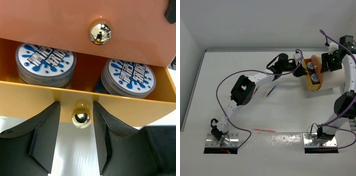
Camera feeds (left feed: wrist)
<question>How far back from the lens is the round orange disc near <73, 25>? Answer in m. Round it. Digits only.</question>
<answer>0.13</answer>
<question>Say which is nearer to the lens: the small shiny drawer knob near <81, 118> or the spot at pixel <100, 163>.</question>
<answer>spot at pixel <100, 163></answer>
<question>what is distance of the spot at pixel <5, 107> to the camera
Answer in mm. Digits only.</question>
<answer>152</answer>
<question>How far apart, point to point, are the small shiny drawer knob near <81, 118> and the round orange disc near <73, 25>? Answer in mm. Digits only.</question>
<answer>95</answer>
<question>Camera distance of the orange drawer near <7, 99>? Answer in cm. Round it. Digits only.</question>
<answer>14</answer>
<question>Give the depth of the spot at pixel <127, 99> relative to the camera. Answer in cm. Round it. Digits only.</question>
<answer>15</answer>
